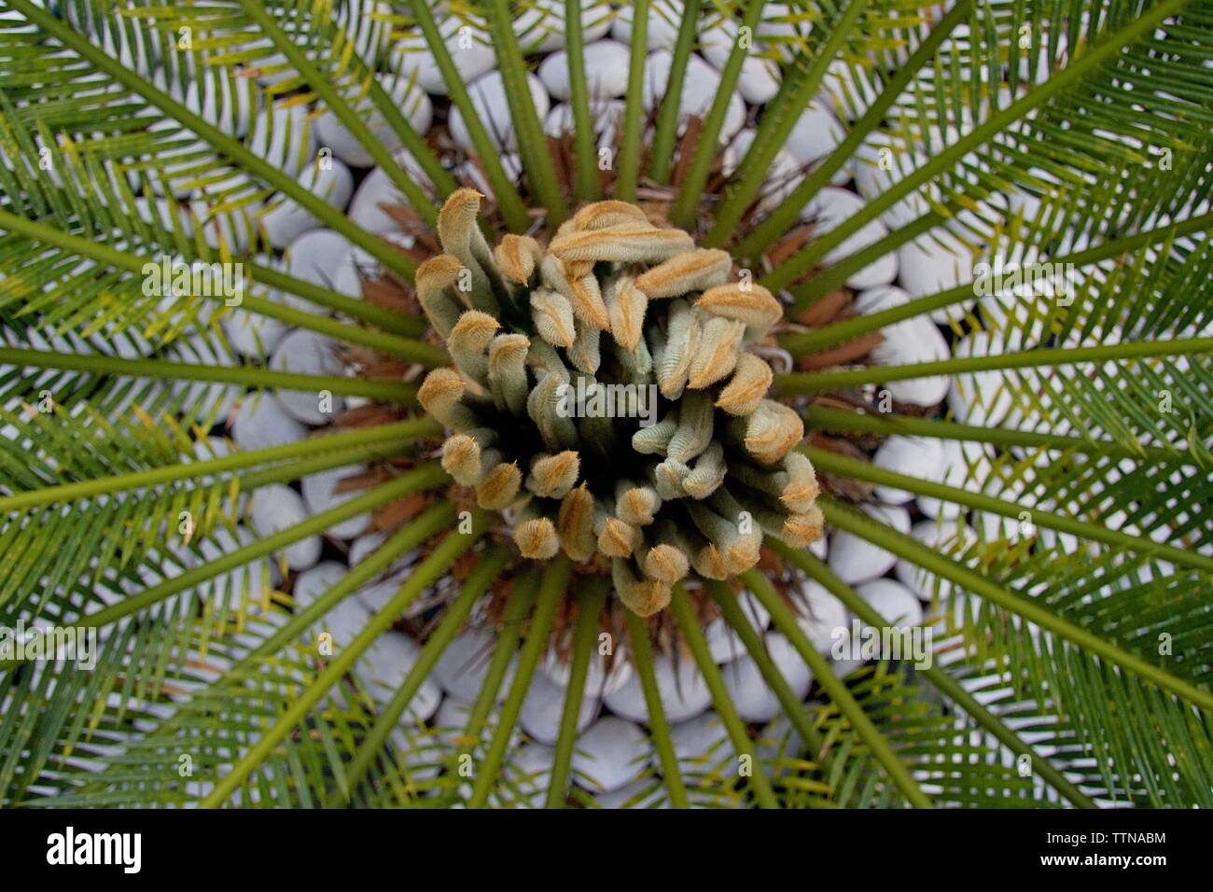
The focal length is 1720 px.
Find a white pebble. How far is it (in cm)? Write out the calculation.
Position in the image: (610, 754)
Opposite edges: (577, 779), (642, 731)
Size in the image = √((642 − 577)² + (779 − 731)²) = 81 px
Real size ≈ 5.5 cm
Depth = focal length × real size / size in the image = 1720 × 5.5 / 81 = 116.8 cm
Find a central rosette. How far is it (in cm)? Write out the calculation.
Position in the image: (613, 397)
Opposite edges: (438, 218), (795, 546)
Size in the image = √((795 − 438)² + (546 − 218)²) = 485 px
Real size ≈ 26.1 cm
Depth = focal length × real size / size in the image = 1720 × 26.1 / 485 = 92.6 cm
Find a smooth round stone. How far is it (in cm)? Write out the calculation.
Position in the image: (376, 121)
Opposite edges: (320, 147), (427, 96)
Size in the image = √((427 − 320)² + (147 − 96)²) = 119 px
Real size ≈ 8.2 cm
Depth = focal length × real size / size in the image = 1720 × 8.2 / 119 = 118.5 cm
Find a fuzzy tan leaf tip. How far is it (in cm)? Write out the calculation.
Position in the image: (621, 244)
Opposite edges: (549, 246), (692, 242)
Size in the image = √((692 − 549)² + (246 − 242)²) = 143 px
Real size ≈ 7.8 cm
Depth = focal length × real size / size in the image = 1720 × 7.8 / 143 = 93.8 cm
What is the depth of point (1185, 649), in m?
0.88
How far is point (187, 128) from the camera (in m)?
0.97
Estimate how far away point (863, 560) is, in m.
1.20
